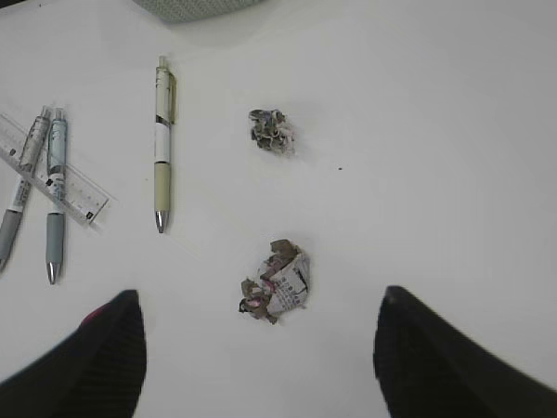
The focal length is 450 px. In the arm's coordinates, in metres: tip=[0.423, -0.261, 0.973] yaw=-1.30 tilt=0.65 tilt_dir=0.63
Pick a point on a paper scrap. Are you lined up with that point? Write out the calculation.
Paper scrap: pixel (274, 292)
Going straight down, the gripper lands at: (327, 290)
Gap right in the image ~ -0.032 m
Gap up in the image ~ 0.000 m
Image right, in the arm's axes = (cos(yaw), sin(yaw)) = (cos(-1.30), sin(-1.30)) = (0.267, -0.964)
Image up, in the arm's axes = (-sin(yaw), cos(yaw)) = (0.964, 0.267)
Move = gap right * image right + gap up * image up = -0.032 * (0.267, -0.964) + 0.000 * (0.964, 0.267) = (-0.009, 0.031) m
New position = tip + move = (0.423, -0.261) + (-0.009, 0.031) = (0.414, -0.230) m
Distance to move = sqrt((-0.009)**2 + 0.031**2) = 0.032 m
Lined up (within 0.02 m)? 0.032 >= 0.02, so no
